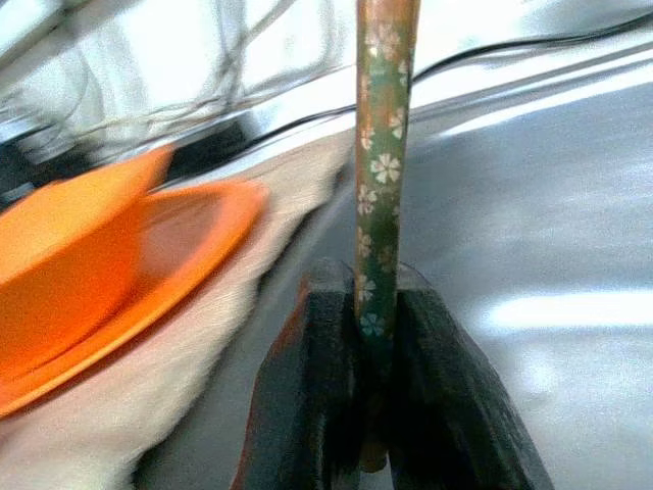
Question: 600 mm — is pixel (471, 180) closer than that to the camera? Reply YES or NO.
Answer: YES

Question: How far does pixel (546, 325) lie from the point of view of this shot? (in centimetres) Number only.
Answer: 30.6

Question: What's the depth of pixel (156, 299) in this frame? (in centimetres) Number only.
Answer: 18.4

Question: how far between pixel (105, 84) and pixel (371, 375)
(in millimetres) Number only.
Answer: 554

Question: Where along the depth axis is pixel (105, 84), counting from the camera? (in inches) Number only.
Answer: 19.7

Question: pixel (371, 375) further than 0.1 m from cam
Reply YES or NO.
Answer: NO

